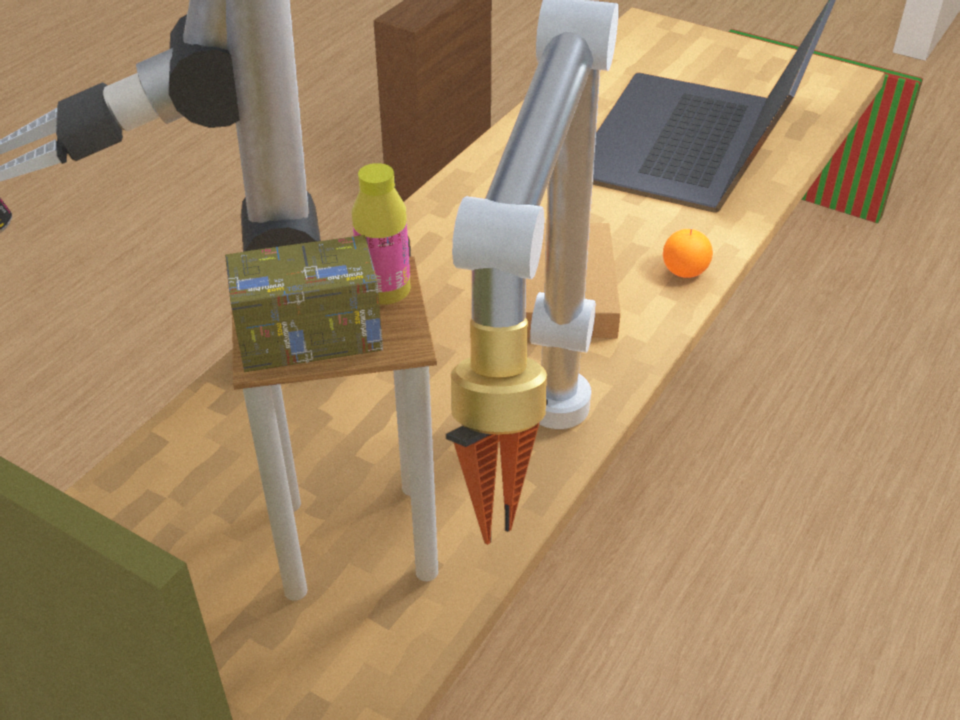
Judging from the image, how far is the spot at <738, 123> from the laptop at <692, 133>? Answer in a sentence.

The vector from the spot at <738, 123> to the laptop at <692, 133> has a length of 0.09 metres.

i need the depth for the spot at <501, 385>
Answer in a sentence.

The distance between the lens and the spot at <501, 385> is 0.92 metres.

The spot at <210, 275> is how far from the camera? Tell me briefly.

The spot at <210, 275> is at a depth of 2.90 metres.

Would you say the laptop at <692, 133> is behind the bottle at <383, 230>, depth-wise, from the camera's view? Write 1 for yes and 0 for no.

1

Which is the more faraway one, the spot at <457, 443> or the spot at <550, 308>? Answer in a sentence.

Of the spot at <457, 443> and the spot at <550, 308>, the camera is farther from the spot at <550, 308>.

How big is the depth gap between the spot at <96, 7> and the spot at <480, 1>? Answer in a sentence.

Subtracting the depth of the spot at <480, 1> from that of the spot at <96, 7> gives 1.21 metres.

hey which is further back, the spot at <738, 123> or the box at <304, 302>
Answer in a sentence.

From the camera's viewpoint, the farther of the spot at <738, 123> and the box at <304, 302> is the spot at <738, 123>.

